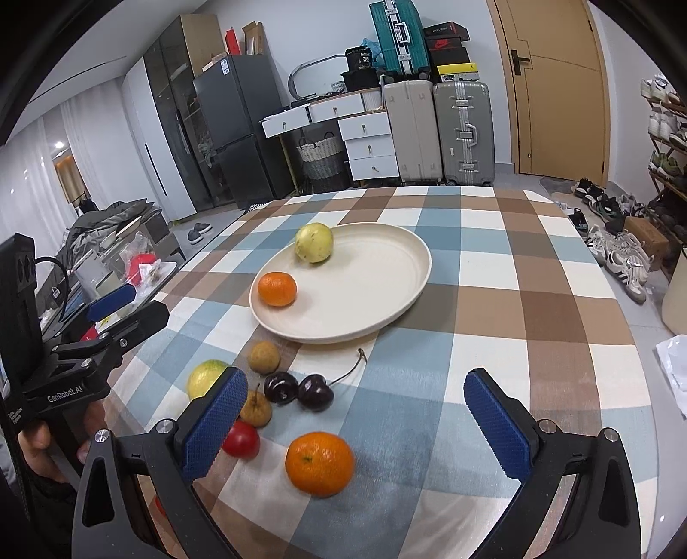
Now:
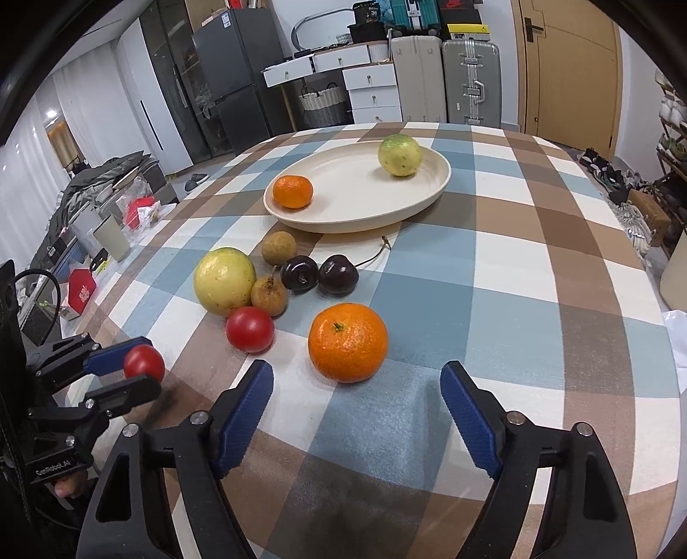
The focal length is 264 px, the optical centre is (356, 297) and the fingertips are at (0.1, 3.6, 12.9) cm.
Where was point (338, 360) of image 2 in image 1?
[309, 483]
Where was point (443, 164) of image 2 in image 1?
[424, 257]
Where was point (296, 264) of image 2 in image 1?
[276, 382]
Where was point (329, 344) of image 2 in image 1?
[300, 472]
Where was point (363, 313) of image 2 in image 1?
[332, 443]
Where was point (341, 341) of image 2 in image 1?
[310, 470]
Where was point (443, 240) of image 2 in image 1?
[419, 349]
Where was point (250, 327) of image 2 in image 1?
[238, 440]
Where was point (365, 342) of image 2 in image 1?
[331, 471]
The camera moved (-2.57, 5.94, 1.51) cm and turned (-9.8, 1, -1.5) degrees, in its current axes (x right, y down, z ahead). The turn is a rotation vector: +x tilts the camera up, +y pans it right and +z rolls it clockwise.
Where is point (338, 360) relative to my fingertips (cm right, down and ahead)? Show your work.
Same point in image 1: (309, 483)
Lens distortion: too large to triangulate
Depth by eye ~ 13.7 cm
Right of the camera = (x - centre x) * depth / focal length = (338 - 356) * 13.7 / 264 = -0.9 cm
Down from the camera = (y - centre y) * depth / focal length = (360 - 297) * 13.7 / 264 = 3.3 cm
Offset = (right, down, depth) - fingertips = (-0.9, 3.3, 13.7) - (0.1, 3.6, 12.9) = (-1.0, -0.3, 0.8) cm
Between the fingers? maybe
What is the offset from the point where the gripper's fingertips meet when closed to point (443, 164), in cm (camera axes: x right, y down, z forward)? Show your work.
Same point in image 1: (424, 257)
Lens distortion: too large to triangulate
Depth by eye ~ 27.2 cm
Right of the camera ~ 10.4 cm
Down from the camera ~ -15.7 cm
Offset = (right, down, depth) - fingertips = (10.4, -15.7, 27.2) - (0.1, 3.6, 12.9) = (10.3, -19.3, 14.3) cm
Between the fingers? no
